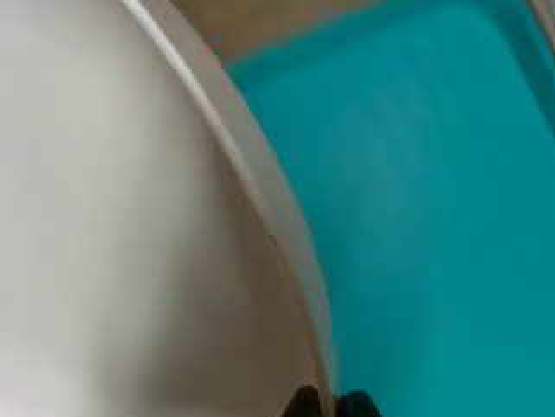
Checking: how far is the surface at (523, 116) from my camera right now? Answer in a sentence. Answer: It's about 328mm away.
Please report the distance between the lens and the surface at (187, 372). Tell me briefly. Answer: Roughly 106mm from the viewpoint.
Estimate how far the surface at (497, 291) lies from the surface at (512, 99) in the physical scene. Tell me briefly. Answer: About 117mm apart.
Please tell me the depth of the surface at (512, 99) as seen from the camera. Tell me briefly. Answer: 330mm.
